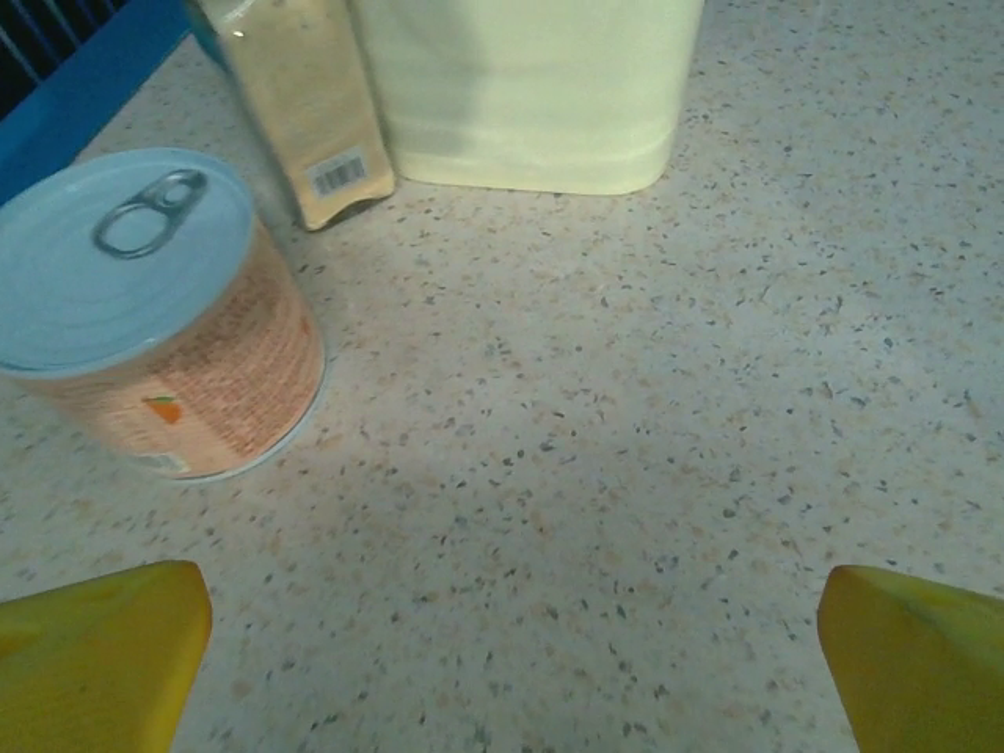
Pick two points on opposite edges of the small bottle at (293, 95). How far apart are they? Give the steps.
Physical size ~ 3.8 cm
Endpoints: (252, 115), (361, 63)
Apparent size = sqrt((361 - 252)**2 + (115 - 63)**2) = 121 px
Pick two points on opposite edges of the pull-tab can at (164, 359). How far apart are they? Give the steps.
Physical size ~ 9.5 cm
Endpoints: (69, 169), (222, 475)
Apparent size = sqrt((222 - 69)**2 + (475 - 169)**2) = 342 px
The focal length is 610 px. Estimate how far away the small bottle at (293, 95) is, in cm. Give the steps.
Depth = focal length * physical size / apparent size = 610 * 3.8 / 121 = 19.2 cm
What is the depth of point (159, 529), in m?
0.176
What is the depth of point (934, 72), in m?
0.267
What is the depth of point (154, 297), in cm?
14.2
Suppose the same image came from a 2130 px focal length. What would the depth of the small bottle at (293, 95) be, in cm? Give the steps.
Depth = focal length * physical size / apparent size = 2130 * 3.8 / 121 = 66.9 cm
